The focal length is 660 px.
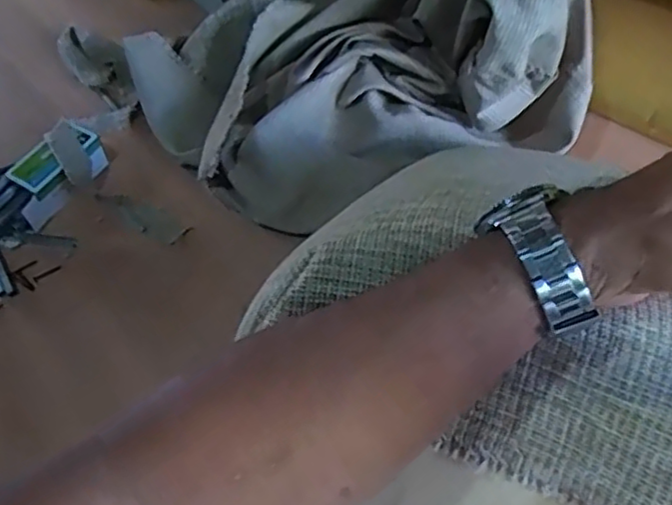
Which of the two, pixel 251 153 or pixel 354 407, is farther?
pixel 251 153

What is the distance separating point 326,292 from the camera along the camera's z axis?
12.58 inches

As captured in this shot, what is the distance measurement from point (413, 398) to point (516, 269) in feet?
0.22

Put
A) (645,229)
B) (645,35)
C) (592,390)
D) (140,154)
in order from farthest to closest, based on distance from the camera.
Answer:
1. (140,154)
2. (645,35)
3. (592,390)
4. (645,229)

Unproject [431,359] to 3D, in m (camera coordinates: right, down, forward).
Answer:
(0.038, 0.043, 0.267)

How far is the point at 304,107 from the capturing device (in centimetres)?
83.8

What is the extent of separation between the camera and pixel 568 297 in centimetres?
26.8

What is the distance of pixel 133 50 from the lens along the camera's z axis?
963 mm

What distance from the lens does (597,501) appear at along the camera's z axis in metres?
0.32

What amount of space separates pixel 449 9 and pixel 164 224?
0.45 meters

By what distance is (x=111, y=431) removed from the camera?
0.928ft

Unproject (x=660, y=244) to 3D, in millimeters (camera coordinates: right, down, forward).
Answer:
(121, -3, 251)

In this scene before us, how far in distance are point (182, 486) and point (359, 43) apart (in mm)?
688

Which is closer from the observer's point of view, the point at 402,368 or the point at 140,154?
the point at 402,368

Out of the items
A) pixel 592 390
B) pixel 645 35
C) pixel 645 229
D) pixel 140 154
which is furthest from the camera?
pixel 140 154

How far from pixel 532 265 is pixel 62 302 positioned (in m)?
0.69

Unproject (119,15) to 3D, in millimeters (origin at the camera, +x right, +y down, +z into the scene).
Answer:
(-370, -404, 1102)

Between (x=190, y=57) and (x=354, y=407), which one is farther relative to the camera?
(x=190, y=57)

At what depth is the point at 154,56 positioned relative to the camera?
0.95 metres

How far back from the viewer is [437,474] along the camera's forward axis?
0.35 metres

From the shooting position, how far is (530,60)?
0.75 meters

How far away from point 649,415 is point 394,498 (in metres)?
0.14

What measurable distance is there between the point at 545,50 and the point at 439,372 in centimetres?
58.8
